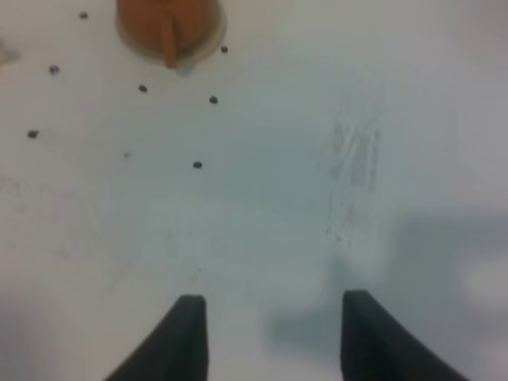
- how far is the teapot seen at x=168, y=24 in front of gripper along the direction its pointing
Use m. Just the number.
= 0.359
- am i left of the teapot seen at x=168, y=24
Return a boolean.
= False
